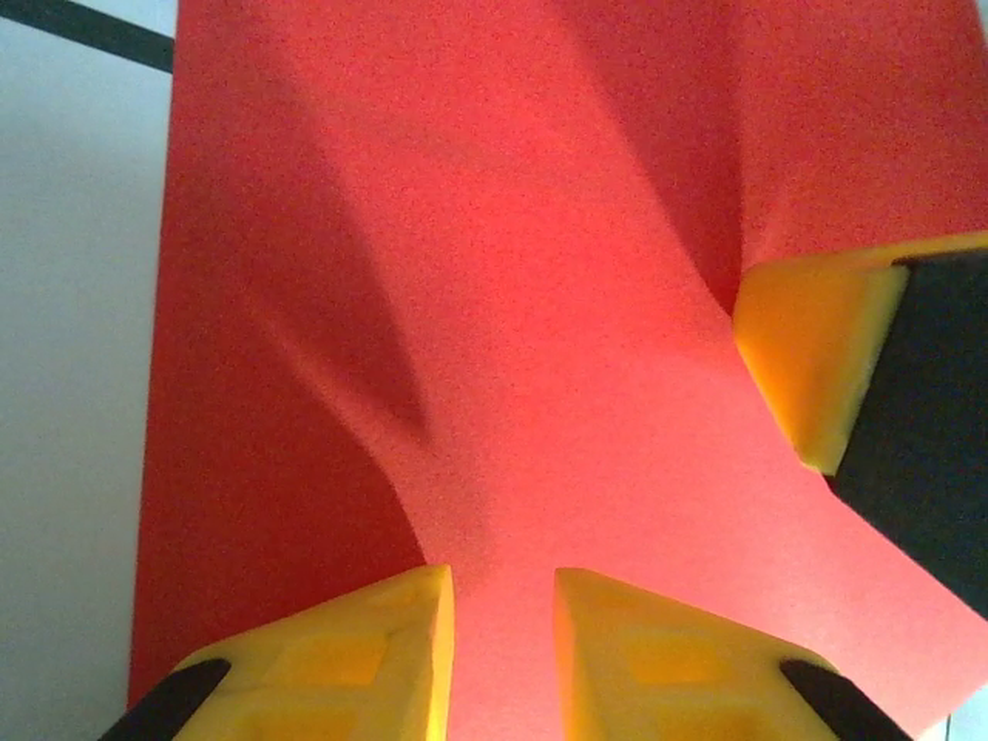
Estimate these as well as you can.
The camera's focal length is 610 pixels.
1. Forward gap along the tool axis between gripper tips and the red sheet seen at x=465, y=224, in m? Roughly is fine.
0.02
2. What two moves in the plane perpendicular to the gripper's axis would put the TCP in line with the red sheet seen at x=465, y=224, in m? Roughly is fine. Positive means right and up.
-0.01, 0.05
